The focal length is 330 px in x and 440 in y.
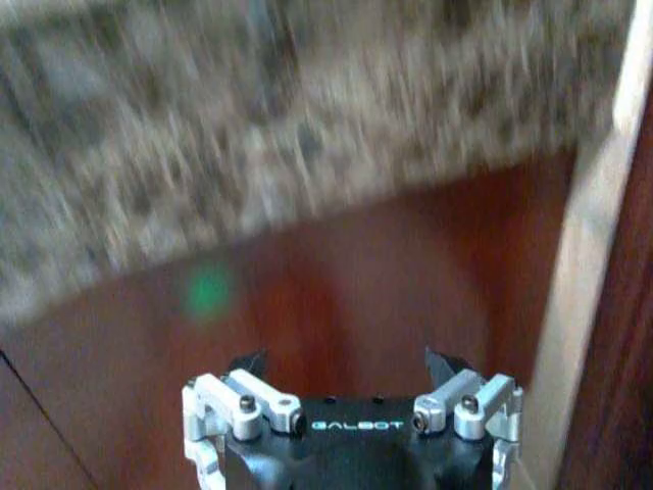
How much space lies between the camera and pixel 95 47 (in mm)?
282

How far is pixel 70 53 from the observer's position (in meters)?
0.28

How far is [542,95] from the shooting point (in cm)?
37.8

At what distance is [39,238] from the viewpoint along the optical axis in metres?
0.33

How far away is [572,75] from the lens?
1.233 feet

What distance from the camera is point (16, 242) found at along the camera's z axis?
1.064ft
